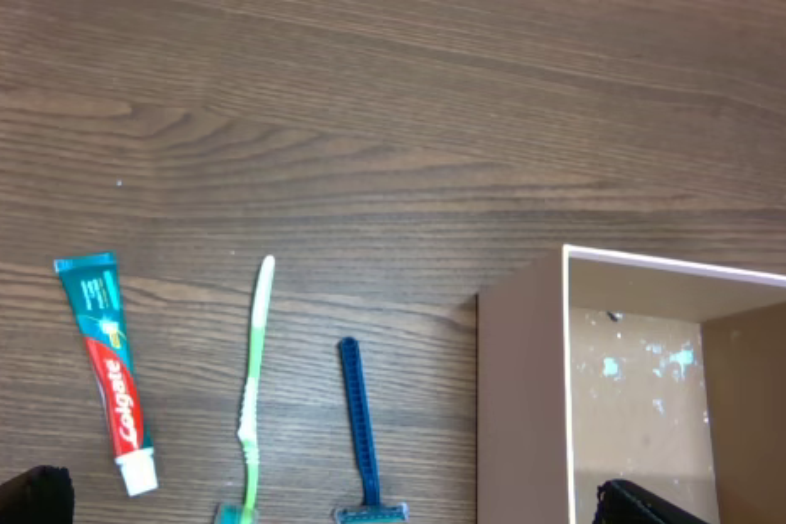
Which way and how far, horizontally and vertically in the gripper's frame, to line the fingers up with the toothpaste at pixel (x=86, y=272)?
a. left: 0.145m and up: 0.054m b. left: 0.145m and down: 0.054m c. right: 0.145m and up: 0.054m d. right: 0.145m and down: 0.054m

b

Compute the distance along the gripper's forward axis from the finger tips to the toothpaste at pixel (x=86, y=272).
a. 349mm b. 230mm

b

